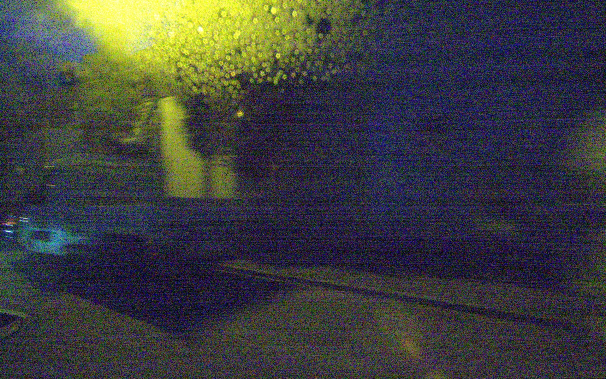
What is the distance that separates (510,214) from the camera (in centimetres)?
492

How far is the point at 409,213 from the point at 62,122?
923 inches

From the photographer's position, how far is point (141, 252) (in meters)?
5.23

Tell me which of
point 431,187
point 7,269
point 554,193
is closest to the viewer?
point 7,269

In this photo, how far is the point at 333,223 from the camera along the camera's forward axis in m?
9.86

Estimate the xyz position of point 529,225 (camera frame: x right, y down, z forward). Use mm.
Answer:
(5231, 685, 7163)

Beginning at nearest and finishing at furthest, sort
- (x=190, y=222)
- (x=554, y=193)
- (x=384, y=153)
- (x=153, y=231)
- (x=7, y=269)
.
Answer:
1. (x=153, y=231)
2. (x=190, y=222)
3. (x=7, y=269)
4. (x=554, y=193)
5. (x=384, y=153)

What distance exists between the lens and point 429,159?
8.31m

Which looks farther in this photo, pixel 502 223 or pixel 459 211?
pixel 459 211

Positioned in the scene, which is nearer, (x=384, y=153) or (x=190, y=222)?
(x=190, y=222)

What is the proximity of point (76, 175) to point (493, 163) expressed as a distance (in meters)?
9.20

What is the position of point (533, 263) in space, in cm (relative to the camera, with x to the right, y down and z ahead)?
(471, 135, 636)

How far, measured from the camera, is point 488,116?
7579 mm

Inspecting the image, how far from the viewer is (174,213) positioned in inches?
181

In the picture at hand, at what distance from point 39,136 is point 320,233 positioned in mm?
24245

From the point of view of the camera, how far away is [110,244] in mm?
5635

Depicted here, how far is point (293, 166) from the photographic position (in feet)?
35.1

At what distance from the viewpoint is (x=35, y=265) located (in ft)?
22.1

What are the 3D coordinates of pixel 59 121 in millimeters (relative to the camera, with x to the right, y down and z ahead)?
(-16834, -4871, 21346)

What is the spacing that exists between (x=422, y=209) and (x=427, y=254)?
1.64 meters

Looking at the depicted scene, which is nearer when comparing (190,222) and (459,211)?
(190,222)

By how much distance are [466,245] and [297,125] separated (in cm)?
620

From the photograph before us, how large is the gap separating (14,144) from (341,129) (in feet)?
97.3
